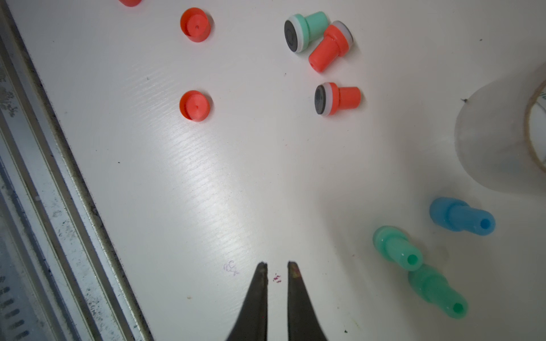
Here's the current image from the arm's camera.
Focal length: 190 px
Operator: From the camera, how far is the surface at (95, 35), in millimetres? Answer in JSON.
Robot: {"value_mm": 191}
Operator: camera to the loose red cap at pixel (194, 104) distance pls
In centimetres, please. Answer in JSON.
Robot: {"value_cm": 18.9}
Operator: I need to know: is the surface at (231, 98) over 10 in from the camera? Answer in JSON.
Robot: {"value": false}
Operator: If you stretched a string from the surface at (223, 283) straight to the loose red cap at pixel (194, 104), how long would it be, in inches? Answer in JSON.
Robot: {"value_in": 6.6}
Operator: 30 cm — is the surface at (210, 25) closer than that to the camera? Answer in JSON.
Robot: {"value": true}
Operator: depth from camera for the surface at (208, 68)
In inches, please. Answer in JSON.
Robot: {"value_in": 7.5}
